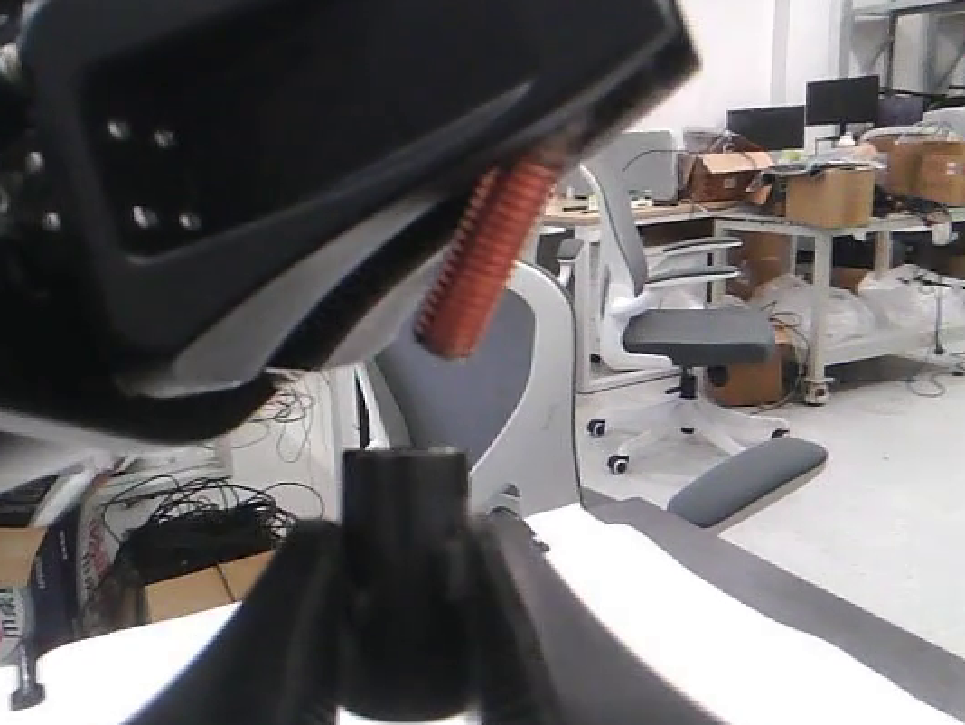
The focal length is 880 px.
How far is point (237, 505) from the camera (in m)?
2.180
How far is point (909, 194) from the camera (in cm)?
336.7
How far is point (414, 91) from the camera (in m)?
0.105
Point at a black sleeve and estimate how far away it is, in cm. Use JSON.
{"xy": [403, 575], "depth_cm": 10.7}
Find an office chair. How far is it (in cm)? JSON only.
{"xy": [671, 331], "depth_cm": 279.3}
